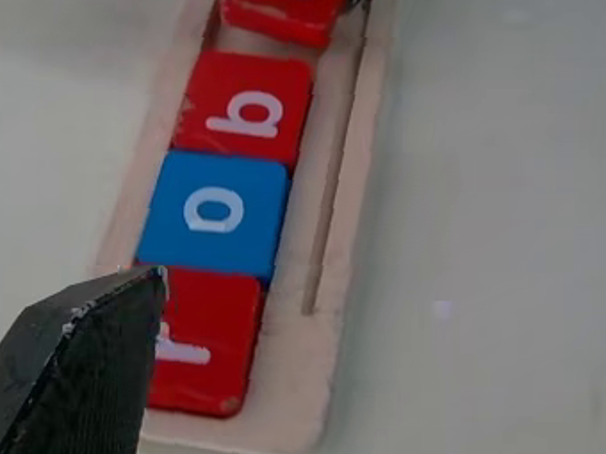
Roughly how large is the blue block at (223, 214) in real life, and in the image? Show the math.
True span ≈ 3.2 cm
Opposite edges: (152, 203), (281, 224)
Span in pixels = √((281 − 152)² + (224 − 203)²) = 131 px
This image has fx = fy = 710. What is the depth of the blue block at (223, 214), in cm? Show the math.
Distance from the camera = focal length × true span / span in pixels = 710 × 3.2 / 131 = 17.3 cm
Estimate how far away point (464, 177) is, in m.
0.18
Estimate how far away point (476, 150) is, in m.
0.19
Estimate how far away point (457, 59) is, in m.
0.20
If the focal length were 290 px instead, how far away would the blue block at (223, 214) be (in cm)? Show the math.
Distance from the camera = focal length × true span / span in pixels = 290 × 3.2 / 131 = 7.1 cm
